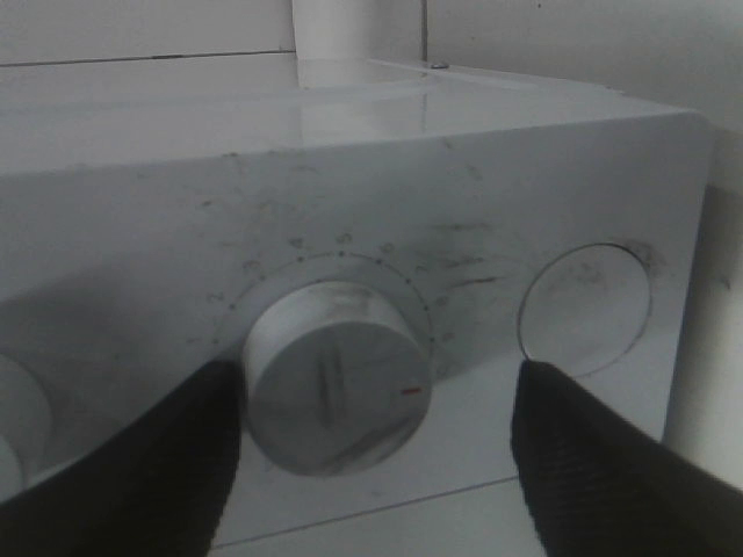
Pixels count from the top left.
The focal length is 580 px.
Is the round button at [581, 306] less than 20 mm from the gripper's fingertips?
nope

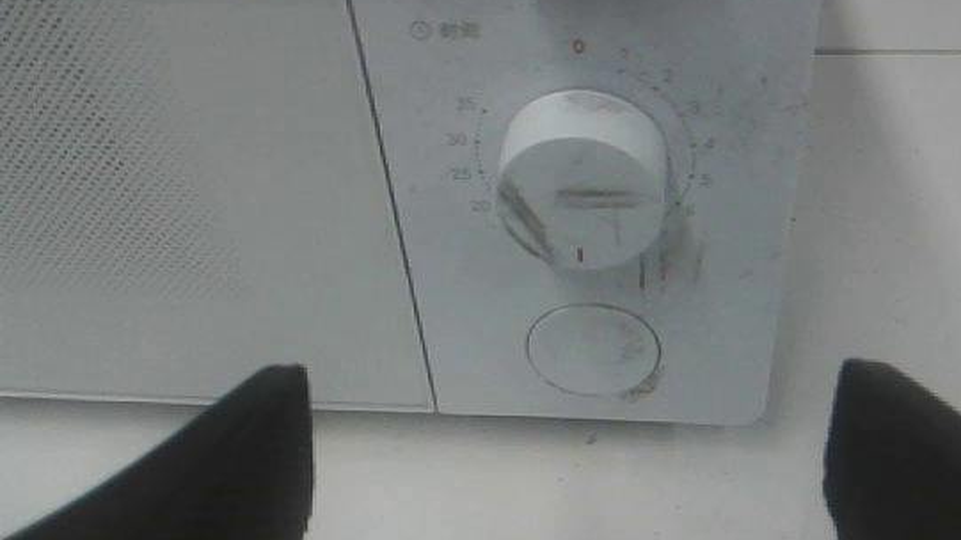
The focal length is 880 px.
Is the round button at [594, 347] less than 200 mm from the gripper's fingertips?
yep

